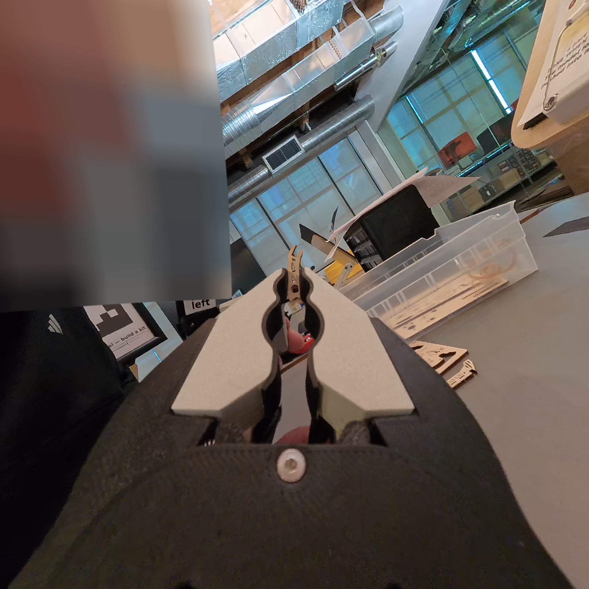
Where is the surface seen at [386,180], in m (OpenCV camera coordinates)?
(1.862, -2.296, 4.991)

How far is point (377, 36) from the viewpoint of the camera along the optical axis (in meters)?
2.981

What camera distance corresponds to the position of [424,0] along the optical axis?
8.796 feet

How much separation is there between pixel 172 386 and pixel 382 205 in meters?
0.652

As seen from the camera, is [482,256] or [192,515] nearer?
[192,515]

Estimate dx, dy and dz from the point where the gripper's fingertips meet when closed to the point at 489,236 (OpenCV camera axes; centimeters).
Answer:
(26.5, -6.4, 18.3)

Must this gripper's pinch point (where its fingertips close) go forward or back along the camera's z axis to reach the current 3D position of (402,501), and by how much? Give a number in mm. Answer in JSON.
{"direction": "back", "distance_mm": 108}

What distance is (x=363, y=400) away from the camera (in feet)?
0.216

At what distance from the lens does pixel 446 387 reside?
0.228 feet

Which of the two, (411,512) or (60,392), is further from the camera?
(60,392)

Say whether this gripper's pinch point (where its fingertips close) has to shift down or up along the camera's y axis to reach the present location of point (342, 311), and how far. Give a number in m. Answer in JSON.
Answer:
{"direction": "down", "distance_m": 0.022}

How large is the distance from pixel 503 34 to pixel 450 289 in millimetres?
6727

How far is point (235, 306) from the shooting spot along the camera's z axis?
10.1 centimetres

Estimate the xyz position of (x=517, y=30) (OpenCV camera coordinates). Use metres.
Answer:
(3.721, -4.409, 4.132)

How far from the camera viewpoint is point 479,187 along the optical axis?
4405 mm

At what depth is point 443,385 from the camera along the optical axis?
2.76 inches

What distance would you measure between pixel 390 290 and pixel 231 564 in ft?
1.144

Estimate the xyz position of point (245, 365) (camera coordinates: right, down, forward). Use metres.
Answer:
(-0.015, 0.022, 0.075)

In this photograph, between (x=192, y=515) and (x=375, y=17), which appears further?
(x=375, y=17)

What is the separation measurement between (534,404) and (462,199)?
5.384 meters

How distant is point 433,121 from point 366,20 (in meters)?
2.470

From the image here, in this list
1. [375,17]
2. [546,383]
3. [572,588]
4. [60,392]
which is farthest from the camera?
[375,17]

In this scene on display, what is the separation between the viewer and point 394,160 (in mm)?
4742

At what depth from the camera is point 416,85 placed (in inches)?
177.41

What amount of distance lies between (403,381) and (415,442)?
0.017 meters

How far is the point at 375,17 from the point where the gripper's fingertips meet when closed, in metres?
4.647

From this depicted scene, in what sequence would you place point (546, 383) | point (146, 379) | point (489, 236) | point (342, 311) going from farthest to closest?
point (489, 236)
point (546, 383)
point (342, 311)
point (146, 379)
